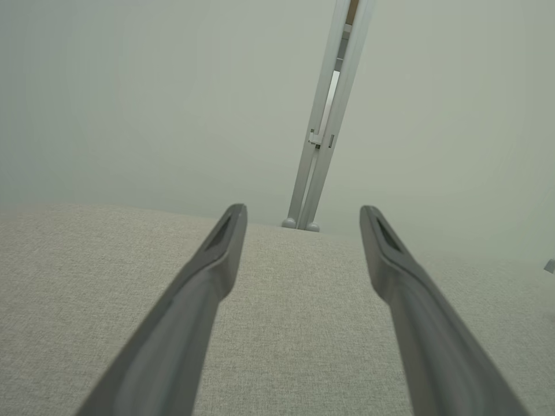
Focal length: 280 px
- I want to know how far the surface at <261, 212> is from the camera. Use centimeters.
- 81.3 centimeters
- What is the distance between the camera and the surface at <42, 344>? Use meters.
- 0.235 meters
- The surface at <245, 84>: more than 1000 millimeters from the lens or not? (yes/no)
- No
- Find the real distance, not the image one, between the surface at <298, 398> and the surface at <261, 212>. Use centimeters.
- 60.2 centimeters
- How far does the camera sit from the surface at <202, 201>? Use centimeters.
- 78.9 centimeters
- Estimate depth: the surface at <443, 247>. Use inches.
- 34.9 inches
